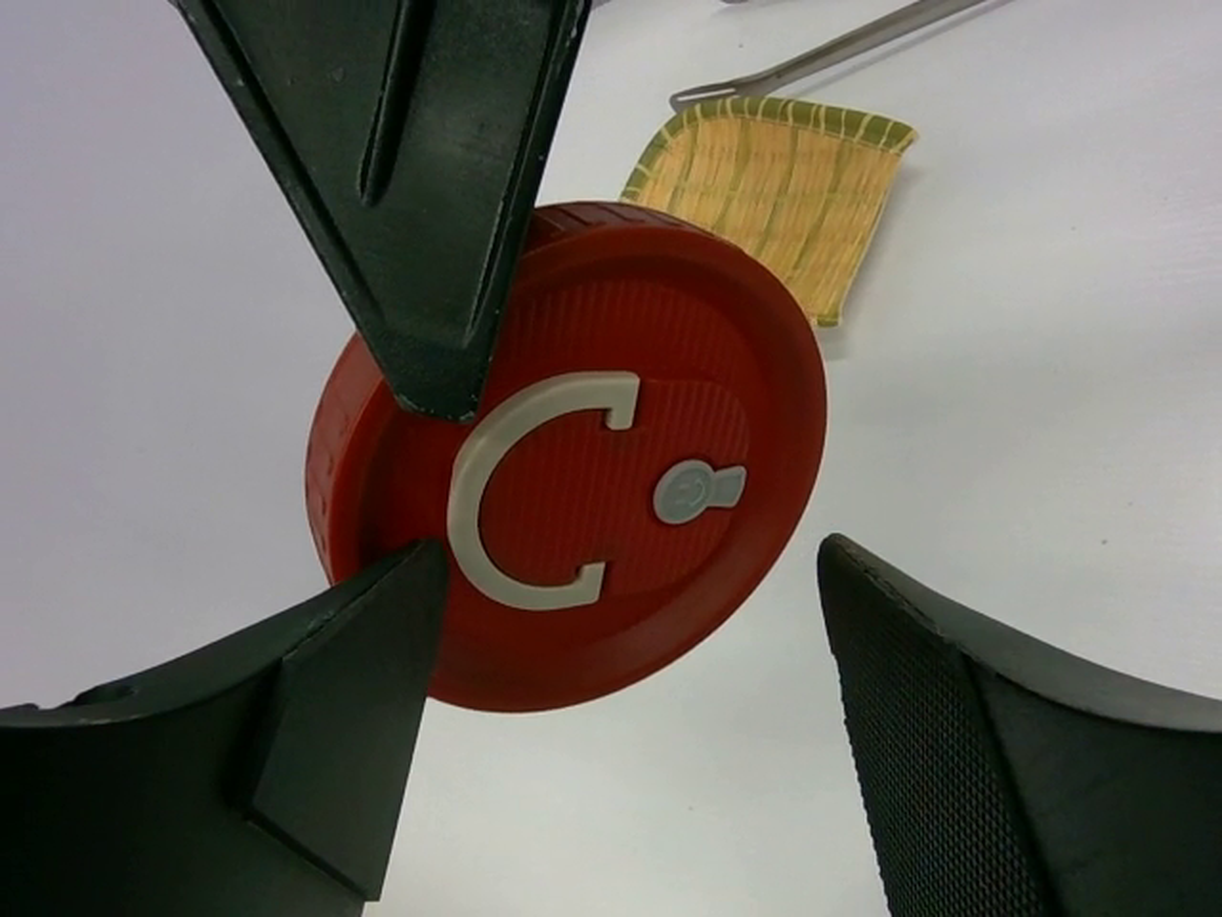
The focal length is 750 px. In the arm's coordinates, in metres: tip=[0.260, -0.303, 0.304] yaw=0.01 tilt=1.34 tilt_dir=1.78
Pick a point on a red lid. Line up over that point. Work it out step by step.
Red lid: at (621, 491)
Spot straight below the gripper: (1006, 682)
Error right in the image: about -0.005 m
Error up in the image: about 0.016 m
Image right, in the arm's axes = (cos(yaw), sin(yaw)) = (cos(0.01), sin(0.01)) = (1.000, 0.010)
Image up, in the arm's axes = (-sin(yaw), cos(yaw)) = (-0.010, 1.000)
Move = error right * image right + error up * image up = -0.005 * (1.000, 0.010) + 0.016 * (-0.010, 1.000) = (-0.005, 0.016) m
New position = tip + move = (0.260, -0.303) + (-0.005, 0.016) = (0.255, -0.287) m
Length of the move = sqrt((-0.005)^2 + 0.016^2) = 0.017 m
Already lined up (within 0.02 m)? 0.017 < 0.02, so yes
